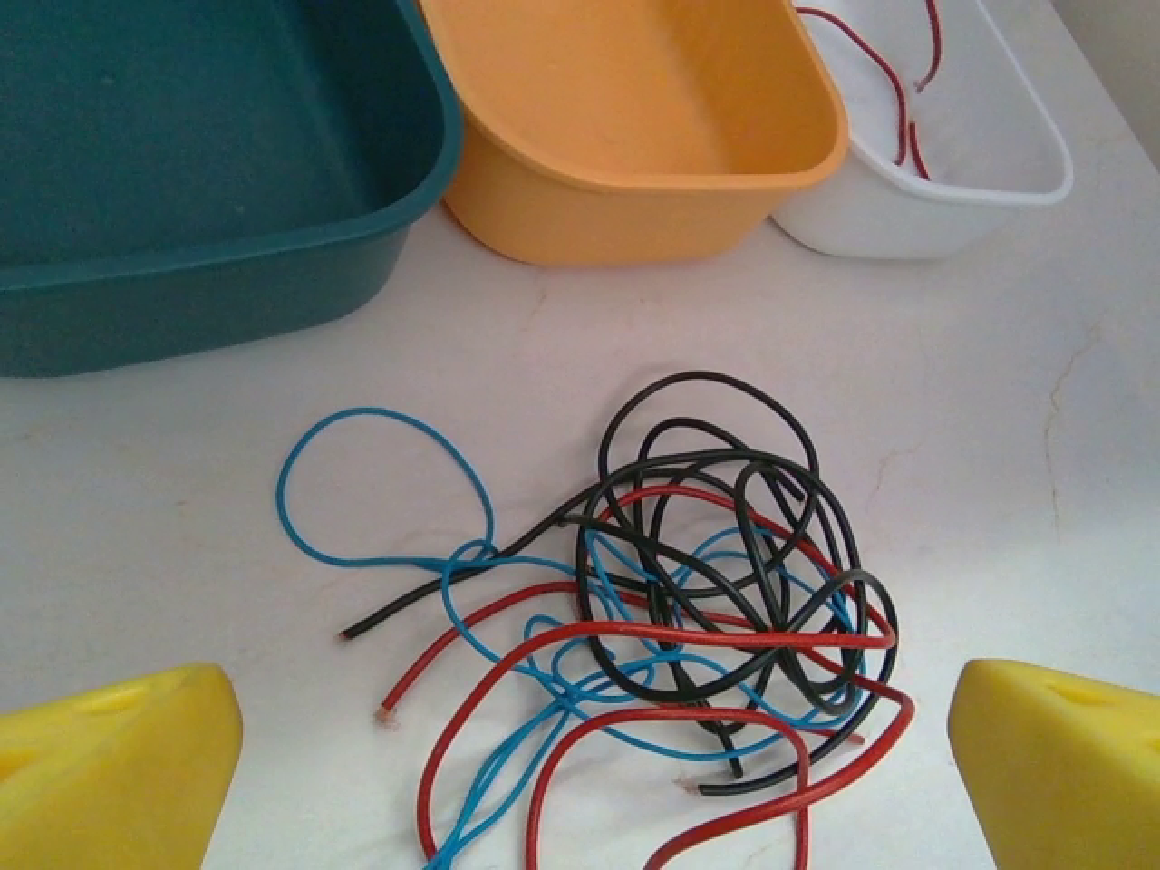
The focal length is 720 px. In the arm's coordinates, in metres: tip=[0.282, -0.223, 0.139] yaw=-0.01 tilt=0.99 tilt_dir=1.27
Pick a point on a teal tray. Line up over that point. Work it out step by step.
Teal tray: pixel (183, 164)
Spot straight below the gripper: (423, 752)
Offset right in the image ≈ -0.097 m
Offset up in the image ≈ 0.179 m
Image right, in the arm's axes = (cos(yaw), sin(yaw)) = (cos(-0.01), sin(-0.01)) = (1.000, -0.010)
Image up, in the arm's axes = (-sin(yaw), cos(yaw)) = (0.010, 1.000)
Move = offset right · image right + offset up · image up = -0.097 · (1.000, -0.010) + 0.179 · (0.010, 1.000) = (-0.095, 0.180) m
New position = tip + move = (0.282, -0.223) + (-0.095, 0.180) = (0.187, -0.043) m
Distance to move = √((-0.095)² + 0.180²) = 0.204 m
Lined up already (within 0.02 m)? 0.204 ≥ 0.02, so no
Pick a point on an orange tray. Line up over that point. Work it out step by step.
Orange tray: pixel (635, 109)
Spot straight below the gripper: (423, 752)
Offset right in the image ≈ 0.072 m
Offset up in the image ≈ 0.276 m
Image right, in the arm's axes = (cos(yaw), sin(yaw)) = (cos(-0.01), sin(-0.01)) = (1.000, -0.010)
Image up, in the arm's axes = (-sin(yaw), cos(yaw)) = (0.010, 1.000)
Move = offset right · image right + offset up · image up = 0.072 · (1.000, -0.010) + 0.276 · (0.010, 1.000) = (0.075, 0.275) m
New position = tip + move = (0.282, -0.223) + (0.075, 0.275) = (0.357, 0.052) m
Distance to move = √(0.075² + 0.275²) = 0.285 m
Lined up already (within 0.02 m)? 0.285 ≥ 0.02, so no
